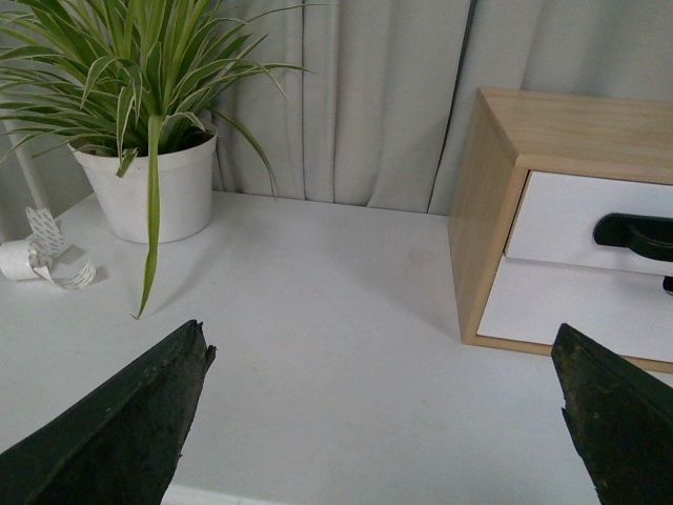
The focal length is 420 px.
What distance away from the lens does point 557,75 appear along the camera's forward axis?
0.539 m

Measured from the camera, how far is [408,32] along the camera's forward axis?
0.527m

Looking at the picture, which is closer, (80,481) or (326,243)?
(80,481)

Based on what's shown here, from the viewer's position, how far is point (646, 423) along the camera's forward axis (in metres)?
0.072

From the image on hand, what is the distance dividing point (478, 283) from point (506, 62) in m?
0.310

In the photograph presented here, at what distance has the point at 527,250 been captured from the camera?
0.358m

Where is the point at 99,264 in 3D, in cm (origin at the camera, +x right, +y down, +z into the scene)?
(-29.6, 0.8, 52.2)

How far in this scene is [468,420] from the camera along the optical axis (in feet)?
1.195

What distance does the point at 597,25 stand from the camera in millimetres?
502

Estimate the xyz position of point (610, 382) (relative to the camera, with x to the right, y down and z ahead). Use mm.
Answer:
(52, 24, 79)

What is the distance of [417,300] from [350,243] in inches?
5.80

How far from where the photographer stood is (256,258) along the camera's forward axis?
55.6 cm

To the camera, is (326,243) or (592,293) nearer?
(592,293)

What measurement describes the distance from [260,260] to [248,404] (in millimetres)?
225

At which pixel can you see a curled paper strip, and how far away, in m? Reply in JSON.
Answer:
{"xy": [48, 258], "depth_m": 0.510}

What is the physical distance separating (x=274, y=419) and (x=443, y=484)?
0.473 ft

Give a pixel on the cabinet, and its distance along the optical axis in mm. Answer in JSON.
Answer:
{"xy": [494, 188], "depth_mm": 383}

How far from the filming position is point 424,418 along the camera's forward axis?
0.365 meters
